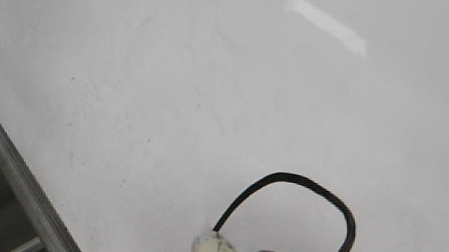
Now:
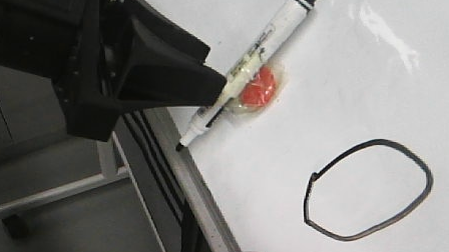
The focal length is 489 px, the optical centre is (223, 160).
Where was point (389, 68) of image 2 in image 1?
[267, 79]
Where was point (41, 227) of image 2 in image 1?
out of view
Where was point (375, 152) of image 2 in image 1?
[273, 195]
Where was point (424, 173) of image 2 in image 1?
[339, 216]
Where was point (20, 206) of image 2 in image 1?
out of view
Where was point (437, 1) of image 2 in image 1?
out of view
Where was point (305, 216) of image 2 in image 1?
out of view
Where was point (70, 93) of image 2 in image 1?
moved
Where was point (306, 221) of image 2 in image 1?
out of view
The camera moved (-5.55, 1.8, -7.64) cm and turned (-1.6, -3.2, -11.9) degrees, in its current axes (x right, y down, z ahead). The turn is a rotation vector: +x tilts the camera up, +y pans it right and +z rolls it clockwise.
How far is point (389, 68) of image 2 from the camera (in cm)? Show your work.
Same point in image 1: (267, 79)
Lens distortion: small
Without the rotation = (267, 79) rotated by (1.6, 3.2, 11.9) degrees = (312, 78)
Parallax in x = 312 − 389 = -77 px
Pixels from centre = 312 − 223 = 89 px
Depth = (focal length × move right − pixels from centre × move ahead) ÷ parallax = (489 × (-5.55) − 89 × (-7.64)) ÷ (-77) = (-2713.95 − (-679.96)) ÷ (-77) = -2033.99 ÷ (-77) = 26.4 cm
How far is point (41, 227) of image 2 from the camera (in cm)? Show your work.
Same point in image 1: out of view, so can't triangulate
Depth by eye ≈ 129.3 cm
